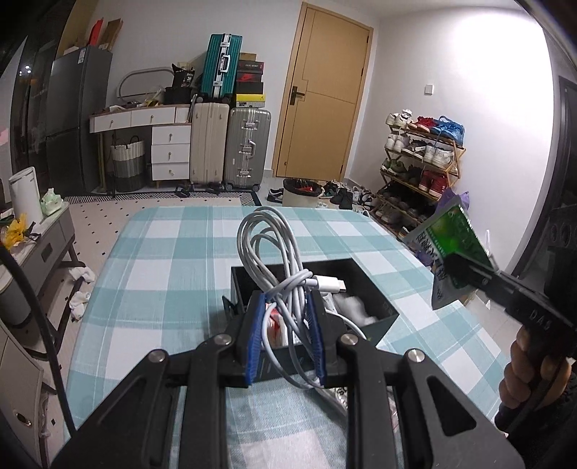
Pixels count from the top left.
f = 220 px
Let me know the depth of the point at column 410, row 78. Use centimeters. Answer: I'd estimate 144.2 cm.
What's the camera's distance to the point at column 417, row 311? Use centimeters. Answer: I'd say 33.7 cm.
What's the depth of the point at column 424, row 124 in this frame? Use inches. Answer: Approximately 49.1 in.
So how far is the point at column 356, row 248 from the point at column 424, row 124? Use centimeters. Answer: About 144.7 cm, straight-line.
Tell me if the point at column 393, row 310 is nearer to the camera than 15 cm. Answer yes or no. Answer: no
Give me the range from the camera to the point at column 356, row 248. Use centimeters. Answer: 49.6 cm.
